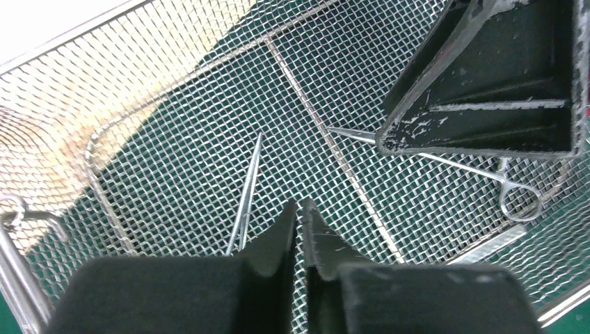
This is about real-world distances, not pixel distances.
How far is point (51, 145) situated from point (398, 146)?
231mm

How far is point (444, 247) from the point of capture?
0.696 ft

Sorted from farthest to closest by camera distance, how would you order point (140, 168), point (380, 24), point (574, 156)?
point (380, 24)
point (140, 168)
point (574, 156)

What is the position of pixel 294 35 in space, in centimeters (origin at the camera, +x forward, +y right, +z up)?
(22.6, -0.4, 10.0)

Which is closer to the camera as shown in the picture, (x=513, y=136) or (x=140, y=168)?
(x=513, y=136)

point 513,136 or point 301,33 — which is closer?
point 513,136

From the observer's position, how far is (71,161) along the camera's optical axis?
20.6 centimetres

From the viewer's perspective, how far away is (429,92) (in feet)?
0.42

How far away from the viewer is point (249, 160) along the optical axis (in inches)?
8.44

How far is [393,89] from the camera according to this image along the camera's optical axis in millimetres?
173

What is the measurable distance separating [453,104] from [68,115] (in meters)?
0.24

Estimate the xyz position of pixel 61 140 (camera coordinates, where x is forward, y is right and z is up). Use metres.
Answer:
(0.208, -0.167, 0.019)

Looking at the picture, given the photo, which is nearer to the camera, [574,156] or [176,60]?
[574,156]

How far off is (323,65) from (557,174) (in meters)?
0.19

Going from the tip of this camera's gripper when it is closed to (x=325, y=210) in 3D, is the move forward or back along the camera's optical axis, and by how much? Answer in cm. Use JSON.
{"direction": "forward", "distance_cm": 6.1}

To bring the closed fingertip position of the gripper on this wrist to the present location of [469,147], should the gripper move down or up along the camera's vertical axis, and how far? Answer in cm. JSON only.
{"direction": "up", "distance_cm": 2.8}

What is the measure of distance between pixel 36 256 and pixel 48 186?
0.152 feet

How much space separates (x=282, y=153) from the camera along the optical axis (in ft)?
0.70

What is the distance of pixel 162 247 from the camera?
0.666 feet

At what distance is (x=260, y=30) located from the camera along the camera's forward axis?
22.5cm

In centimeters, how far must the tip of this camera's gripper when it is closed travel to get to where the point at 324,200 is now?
6.4

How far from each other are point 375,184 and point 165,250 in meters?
0.15

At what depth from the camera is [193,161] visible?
213 mm

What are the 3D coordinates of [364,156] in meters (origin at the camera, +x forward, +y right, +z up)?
(0.219, 0.047, 0.008)

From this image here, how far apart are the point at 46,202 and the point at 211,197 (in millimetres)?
111

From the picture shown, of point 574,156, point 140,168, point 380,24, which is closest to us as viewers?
point 574,156

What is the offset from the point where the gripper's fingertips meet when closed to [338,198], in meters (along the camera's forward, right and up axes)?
(0.066, 0.027, -0.003)
